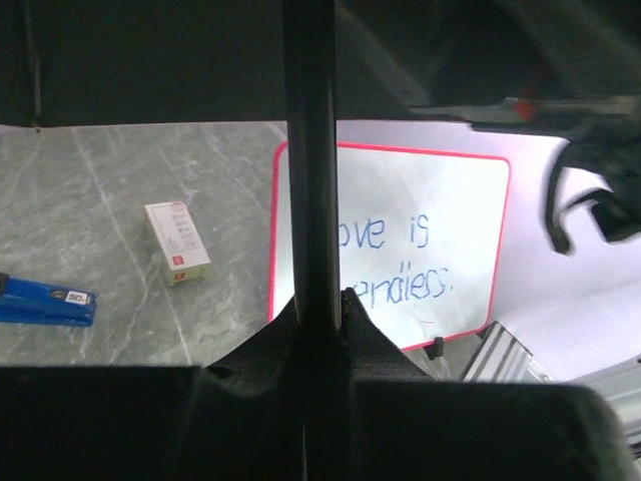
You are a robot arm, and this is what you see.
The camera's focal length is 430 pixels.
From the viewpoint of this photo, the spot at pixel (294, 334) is 10.2 cm away.
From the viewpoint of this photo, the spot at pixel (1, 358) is 46.2 cm away.
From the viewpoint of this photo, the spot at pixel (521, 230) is 71.1 cm away.
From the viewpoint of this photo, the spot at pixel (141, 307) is 55.4 cm away.
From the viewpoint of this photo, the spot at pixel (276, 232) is 50.0 cm away.
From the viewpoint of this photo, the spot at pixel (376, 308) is 60.1 cm away.
